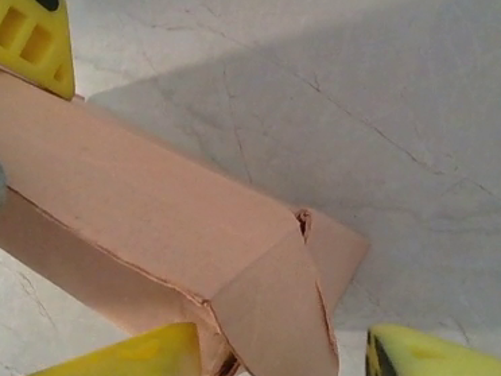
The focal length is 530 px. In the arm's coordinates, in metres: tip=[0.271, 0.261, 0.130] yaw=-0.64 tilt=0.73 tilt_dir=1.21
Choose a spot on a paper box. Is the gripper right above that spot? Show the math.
Paper box: pixel (147, 206)
Where the gripper would land: (301, 341)
Offset right in the image ≈ -0.025 m
Offset up in the image ≈ 0.026 m
Image right, in the arm's axes = (cos(yaw), sin(yaw)) = (cos(-0.64), sin(-0.64)) = (0.802, -0.597)
Image up, in the arm's axes = (-sin(yaw), cos(yaw)) = (0.597, 0.802)
Move = offset right · image right + offset up · image up = -0.025 · (0.802, -0.597) + 0.026 · (0.597, 0.802) = (-0.005, 0.036) m
Target = tip + move = (0.271, 0.261) + (-0.005, 0.036) = (0.266, 0.297) m
Length of the move = √((-0.005)² + 0.036²) = 0.036 m
Lined up (within 0.02 m)? 0.036 ≥ 0.02, so no
